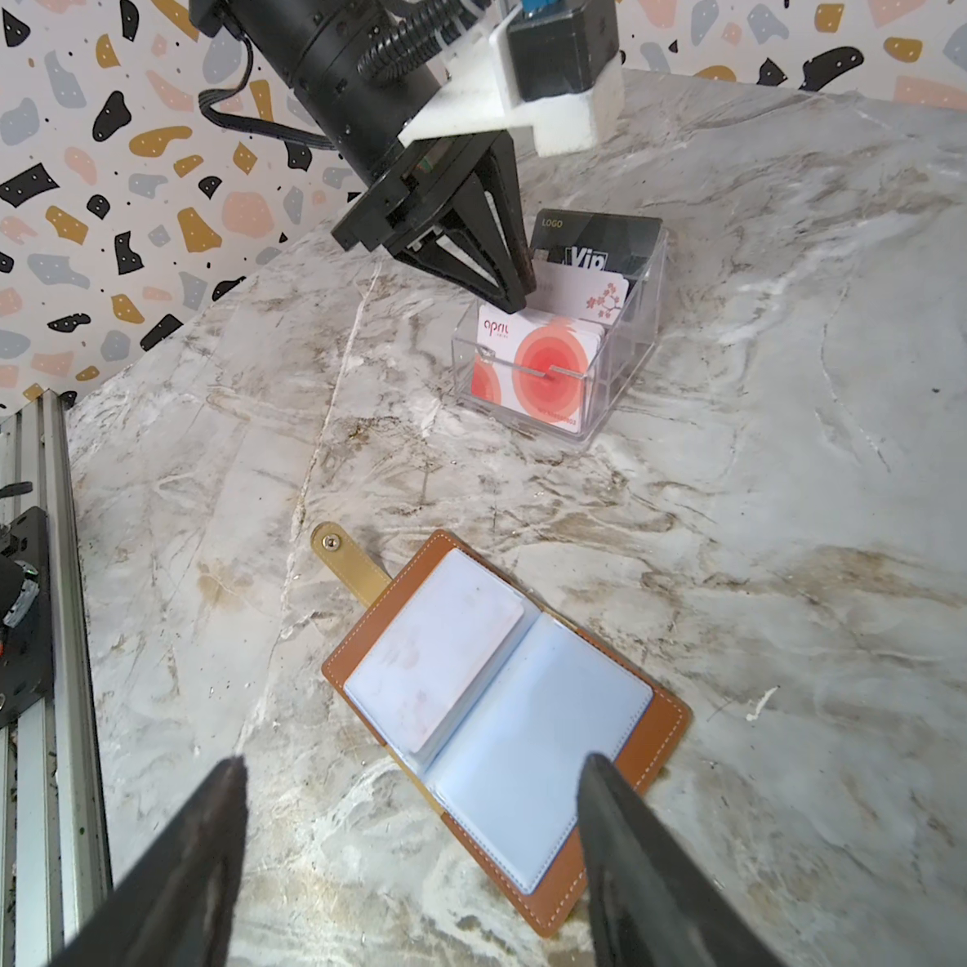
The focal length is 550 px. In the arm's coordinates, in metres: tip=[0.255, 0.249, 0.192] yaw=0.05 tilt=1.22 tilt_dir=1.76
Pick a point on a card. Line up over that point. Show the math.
Card: at (540, 342)
Spot straight below the gripper: (554, 897)
Gap right in the image ≈ 0.044 m, ignoring height (the point only appears left of the landing spot because of the viewpoint)
Gap up in the image ≈ 0.251 m
Image right, in the arm's axes = (cos(yaw), sin(yaw)) = (cos(0.05), sin(0.05)) = (0.999, 0.050)
Image up, in the arm's axes = (-sin(yaw), cos(yaw)) = (-0.050, 0.999)
Move = gap right × image right + gap up × image up = 0.044 × (0.999, 0.050) + 0.251 × (-0.050, 0.999) = (0.031, 0.253) m
Goal = tip + move = (0.255, 0.249) + (0.031, 0.253) = (0.286, 0.502) m
Distance to move = √(0.031² + 0.253²) = 0.255 m
Lined up to begin with (within 0.02 m)? 0.255 ≥ 0.02, so no
